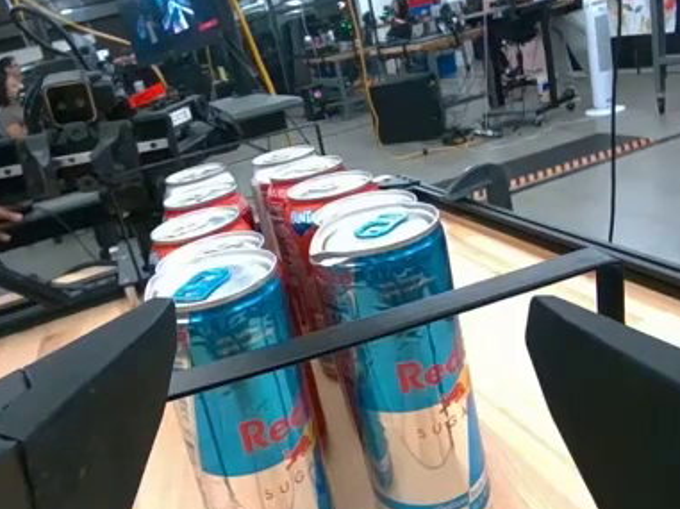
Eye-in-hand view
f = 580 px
Query: What distance is the cans at (407, 359) from the camera at? Round it.
Result: 22 centimetres
Query: Does reaching the cans at (407, 359) mean moving the hand left or right?
Result: right
Query: From what the wrist cam shows, up or down to be dead-on the cans at (407, 359)?
Result: down
